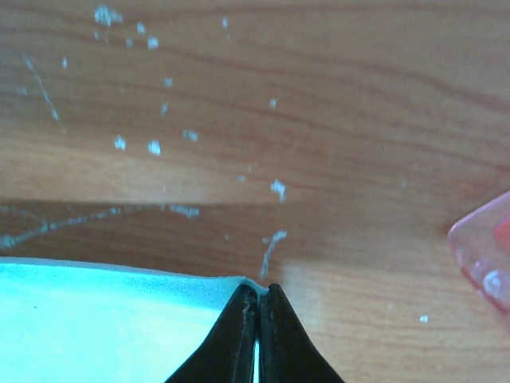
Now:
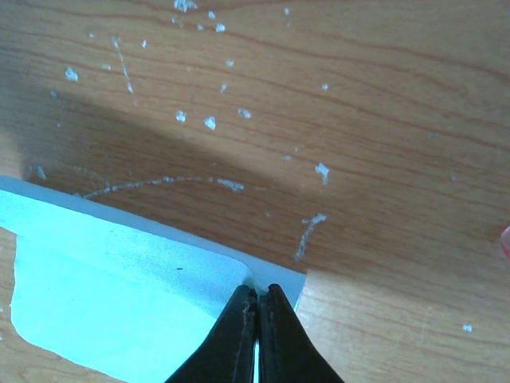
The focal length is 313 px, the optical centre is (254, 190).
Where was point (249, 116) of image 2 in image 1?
[196, 137]
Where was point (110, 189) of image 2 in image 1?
[48, 227]
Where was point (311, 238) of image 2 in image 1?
[273, 256]
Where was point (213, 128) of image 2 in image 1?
[158, 152]
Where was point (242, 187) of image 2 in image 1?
[197, 212]
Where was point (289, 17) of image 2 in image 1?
[228, 30]
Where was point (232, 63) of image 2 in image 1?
[170, 81]
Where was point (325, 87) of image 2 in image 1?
[273, 103]
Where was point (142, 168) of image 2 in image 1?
[83, 202]
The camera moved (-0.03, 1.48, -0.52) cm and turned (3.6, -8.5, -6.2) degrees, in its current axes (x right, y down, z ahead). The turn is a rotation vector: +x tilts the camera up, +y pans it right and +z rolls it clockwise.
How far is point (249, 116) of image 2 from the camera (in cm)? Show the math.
Same point in image 1: (196, 137)
Lens distortion: small
Corrected for the turn = (196, 137) rotated by (-3.6, 8.5, 6.2) degrees = (248, 154)
Shift in y = 154 − 116 = 38 px
Pixels from centre = 154 − 190 = -36 px
Depth = (focal length × move down − pixels from centre × move ahead) ÷ shift = (313 × 1.48 − (-36) × (-0.52)) ÷ 38 = (463.24 − 18.72) ÷ 38 = 444.52 ÷ 38 = 11.7 cm
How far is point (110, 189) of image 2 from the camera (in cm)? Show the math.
Same point in image 1: (48, 227)
Lens distortion: small
Corrected for the turn = (48, 227) rotated by (-3.6, 8.5, 6.2) degrees = (104, 225)
Shift in y = 225 − 189 = 36 px
Pixels from centre = 225 − 190 = 35 px
Depth = (focal length × move down − pixels from centre × move ahead) ÷ shift = (313 × 1.48 − 35 × (-0.52)) ÷ 36 = (463.24 − (-18.2)) ÷ 36 = 481.44 ÷ 36 = 13.4 cm
